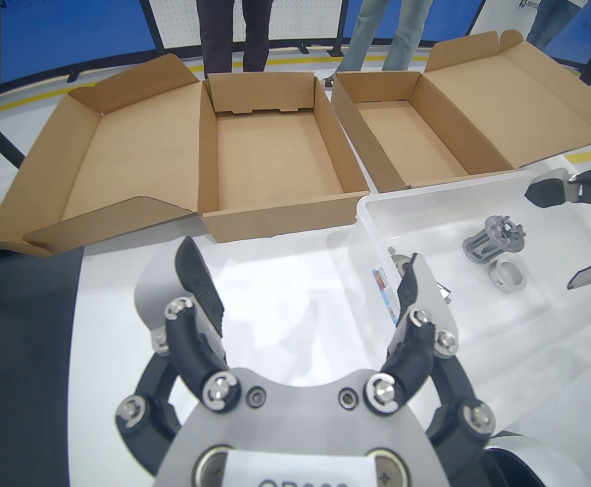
How long would a straight line from pixel (271, 198) to the table located at (277, 295) be? No need to be exact. Write numbers in words.
=> Sixteen centimetres.
The table located at (277, 295) — depth? No need to be exact. Write numbers in words.
=> Twenty-nine centimetres.
Estimate the real-world distance between pixel (103, 244) and pixel (316, 166). No need to be exact. Write numbers in words.
=> Thirty-six centimetres.
Depth of pixel (436, 169) from the viewer? No need to be exact. Write numbers in words.
=> Forty-one centimetres.
how far pixel (115, 58) from pixel (174, 207)
No need to be exact. Write numbers in words.
=> One hundred ninety-one centimetres.
how far away is pixel (115, 58) from the camera in this shot
No need to be exact. Write numbers in words.
=> One hundred thirty-two centimetres.
How far into the scene is pixel (316, 166), counting from the camera? No need to be exact. Write numbers in words.
=> Thirty-nine centimetres.
